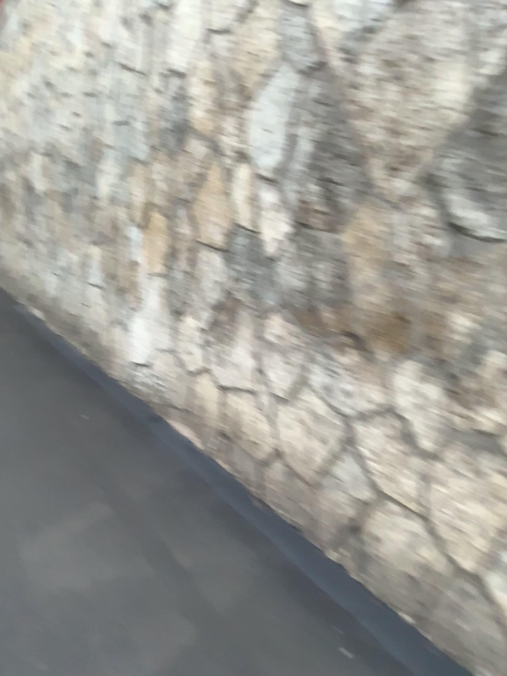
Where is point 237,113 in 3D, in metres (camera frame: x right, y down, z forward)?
(-0.07, -1.06, 2.72)

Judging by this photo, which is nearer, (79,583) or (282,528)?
(79,583)

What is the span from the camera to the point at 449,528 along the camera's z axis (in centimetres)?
185

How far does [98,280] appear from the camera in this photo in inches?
196

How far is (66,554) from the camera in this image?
7.89ft

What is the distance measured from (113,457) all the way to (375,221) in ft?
7.09

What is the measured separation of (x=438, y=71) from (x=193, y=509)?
7.11ft

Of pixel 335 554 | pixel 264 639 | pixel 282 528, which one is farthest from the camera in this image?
pixel 282 528

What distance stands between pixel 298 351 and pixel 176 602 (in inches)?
44.4

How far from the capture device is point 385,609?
82.8 inches

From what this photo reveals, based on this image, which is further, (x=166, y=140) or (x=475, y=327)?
(x=166, y=140)

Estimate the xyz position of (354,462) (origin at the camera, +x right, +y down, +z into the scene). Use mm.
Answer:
(407, 528, 2236)

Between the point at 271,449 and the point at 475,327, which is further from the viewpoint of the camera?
the point at 271,449

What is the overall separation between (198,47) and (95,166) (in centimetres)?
209

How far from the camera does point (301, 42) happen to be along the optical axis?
225 cm

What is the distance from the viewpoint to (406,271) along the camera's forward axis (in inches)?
74.6

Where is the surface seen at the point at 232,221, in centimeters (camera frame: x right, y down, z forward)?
(-10, -56, 287)

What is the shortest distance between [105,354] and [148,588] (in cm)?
303

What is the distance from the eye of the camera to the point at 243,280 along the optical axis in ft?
9.33

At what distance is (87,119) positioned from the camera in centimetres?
483

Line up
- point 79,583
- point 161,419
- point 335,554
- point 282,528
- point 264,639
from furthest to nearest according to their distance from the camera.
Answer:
point 161,419 > point 282,528 > point 335,554 > point 79,583 > point 264,639

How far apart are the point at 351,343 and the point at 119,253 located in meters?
2.77

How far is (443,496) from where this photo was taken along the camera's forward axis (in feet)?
6.08
